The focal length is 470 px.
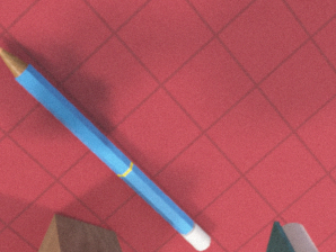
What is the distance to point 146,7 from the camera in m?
0.198

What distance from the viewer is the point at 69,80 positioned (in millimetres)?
198

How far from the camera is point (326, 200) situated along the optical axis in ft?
0.859

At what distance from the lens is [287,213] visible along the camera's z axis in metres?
0.257

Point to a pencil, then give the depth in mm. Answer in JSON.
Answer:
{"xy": [104, 148], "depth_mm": 205}

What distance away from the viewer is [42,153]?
0.675 feet

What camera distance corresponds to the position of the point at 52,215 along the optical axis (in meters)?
0.218

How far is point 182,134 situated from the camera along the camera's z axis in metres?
0.224
